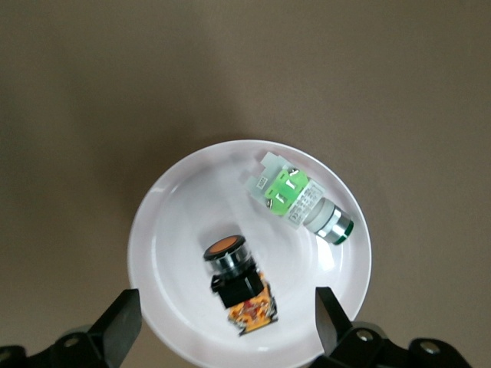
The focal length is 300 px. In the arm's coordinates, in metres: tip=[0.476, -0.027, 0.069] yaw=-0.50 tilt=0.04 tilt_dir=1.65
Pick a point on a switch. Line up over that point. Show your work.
Switch: at (238, 287)
Going straight down, the gripper lands at: (232, 263)
Gap right in the image: about 0.005 m
Gap up in the image: about -0.019 m
Image right, in the arm's axes = (cos(yaw), sin(yaw)) = (cos(-0.50), sin(-0.50)) = (0.878, -0.479)
Image up, in the arm's axes = (-sin(yaw), cos(yaw)) = (0.479, 0.878)
Move = gap right * image right + gap up * image up = 0.005 * (0.878, -0.479) + (-0.019) * (0.479, 0.878) = (-0.005, -0.019) m
New position = tip + move = (0.476, -0.027) + (-0.005, -0.019) = (0.471, -0.046) m
Distance to move = sqrt((-0.005)^2 + (-0.019)^2) = 0.01965 m
Lined up before moving (within 0.02 m)? 0.01965 < 0.02, so yes
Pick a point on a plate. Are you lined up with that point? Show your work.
Plate: at (176, 238)
Going straight down, the gripper lands at: (232, 263)
Gap right in the image: about -0.046 m
Gap up in the image: about 0.010 m
Image right, in the arm's axes = (cos(yaw), sin(yaw)) = (cos(-0.50), sin(-0.50)) = (0.878, -0.479)
Image up, in the arm's axes = (-sin(yaw), cos(yaw)) = (0.479, 0.878)
Move = gap right * image right + gap up * image up = -0.046 * (0.878, -0.479) + 0.010 * (0.479, 0.878) = (-0.036, 0.031) m
New position = tip + move = (0.476, -0.027) + (-0.036, 0.031) = (0.440, 0.004) m
Distance to move = sqrt((-0.036)^2 + 0.031^2) = 0.048 m
Lined up (within 0.02 m)? 0.048 >= 0.02, so no
